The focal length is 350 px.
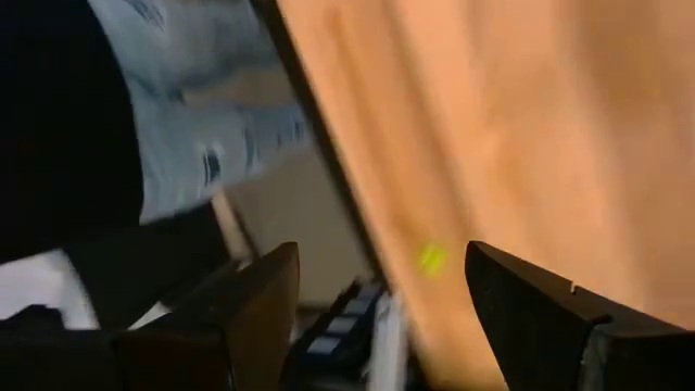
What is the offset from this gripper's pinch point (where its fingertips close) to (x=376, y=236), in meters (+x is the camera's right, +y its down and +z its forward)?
(0.009, 0.018, 0.211)

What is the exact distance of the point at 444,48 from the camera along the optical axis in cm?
23.1

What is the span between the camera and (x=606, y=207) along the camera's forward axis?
8.37 inches

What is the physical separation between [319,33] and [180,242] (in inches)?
41.02

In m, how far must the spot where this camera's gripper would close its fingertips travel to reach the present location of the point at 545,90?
0.16

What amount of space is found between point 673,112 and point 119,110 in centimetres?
55.7

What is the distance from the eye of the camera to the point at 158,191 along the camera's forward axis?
1.748 feet

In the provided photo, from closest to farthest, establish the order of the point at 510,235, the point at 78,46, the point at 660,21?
the point at 660,21 → the point at 510,235 → the point at 78,46

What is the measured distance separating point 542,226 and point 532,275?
0.18 metres

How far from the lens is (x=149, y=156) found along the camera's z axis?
505 millimetres

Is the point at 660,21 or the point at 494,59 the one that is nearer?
the point at 660,21

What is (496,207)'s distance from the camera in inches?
9.85

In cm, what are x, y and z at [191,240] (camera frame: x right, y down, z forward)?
(-54.1, 15.0, 116.6)

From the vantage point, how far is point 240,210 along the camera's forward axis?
1.38 metres

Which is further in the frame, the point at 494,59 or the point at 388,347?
the point at 388,347

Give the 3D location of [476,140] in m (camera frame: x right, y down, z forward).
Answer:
(0.083, -0.037, 0.241)

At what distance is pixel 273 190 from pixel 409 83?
104.4 centimetres

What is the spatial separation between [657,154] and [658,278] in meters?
0.08

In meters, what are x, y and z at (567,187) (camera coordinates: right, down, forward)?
(0.134, -0.005, 0.220)

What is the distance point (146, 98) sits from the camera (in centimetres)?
51.1

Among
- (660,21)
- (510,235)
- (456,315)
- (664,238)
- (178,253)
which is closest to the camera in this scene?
(660,21)

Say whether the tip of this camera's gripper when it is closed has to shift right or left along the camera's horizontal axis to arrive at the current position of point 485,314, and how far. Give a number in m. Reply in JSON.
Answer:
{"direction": "right", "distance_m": 0.024}

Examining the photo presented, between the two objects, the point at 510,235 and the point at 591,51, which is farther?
the point at 510,235

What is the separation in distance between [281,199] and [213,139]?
2.094ft

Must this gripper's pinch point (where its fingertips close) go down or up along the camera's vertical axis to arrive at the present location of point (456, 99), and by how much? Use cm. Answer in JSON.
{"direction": "up", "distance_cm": 8.4}

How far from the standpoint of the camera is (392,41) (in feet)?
0.81

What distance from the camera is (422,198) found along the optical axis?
11.04 inches
